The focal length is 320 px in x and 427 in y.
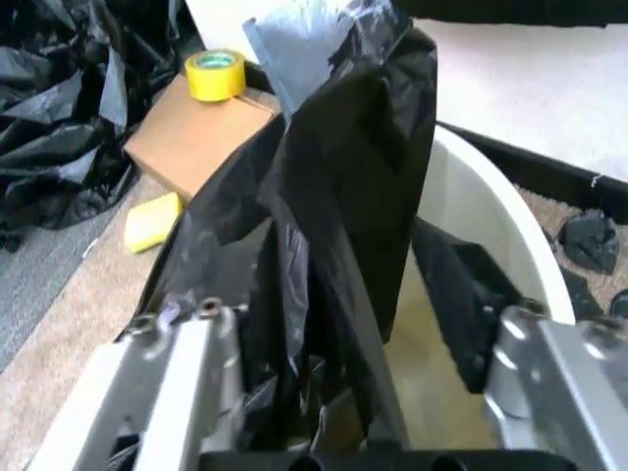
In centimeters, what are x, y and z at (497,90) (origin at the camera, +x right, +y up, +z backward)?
(25.3, 14.8, -42.2)

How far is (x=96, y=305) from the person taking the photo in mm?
583

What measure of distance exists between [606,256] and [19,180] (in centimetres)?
103.5

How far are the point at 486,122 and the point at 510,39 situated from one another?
0.338ft

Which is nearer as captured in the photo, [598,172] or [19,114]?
[598,172]

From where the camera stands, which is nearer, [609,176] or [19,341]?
[609,176]

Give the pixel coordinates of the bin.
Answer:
[510,236]

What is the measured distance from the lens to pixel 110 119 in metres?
0.650

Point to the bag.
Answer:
[334, 196]

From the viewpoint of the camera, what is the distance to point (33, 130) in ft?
2.138

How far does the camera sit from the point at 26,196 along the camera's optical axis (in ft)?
2.182

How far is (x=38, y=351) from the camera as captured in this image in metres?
0.571

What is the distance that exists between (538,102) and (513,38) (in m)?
0.075

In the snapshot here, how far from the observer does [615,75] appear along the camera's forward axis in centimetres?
33.7

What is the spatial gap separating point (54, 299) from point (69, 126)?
27.1 centimetres

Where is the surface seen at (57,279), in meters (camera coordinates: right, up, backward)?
(-0.507, -0.061, -0.634)

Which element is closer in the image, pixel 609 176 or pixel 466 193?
pixel 466 193

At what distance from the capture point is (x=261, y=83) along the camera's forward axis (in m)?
0.707

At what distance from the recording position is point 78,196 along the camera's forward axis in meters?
0.677
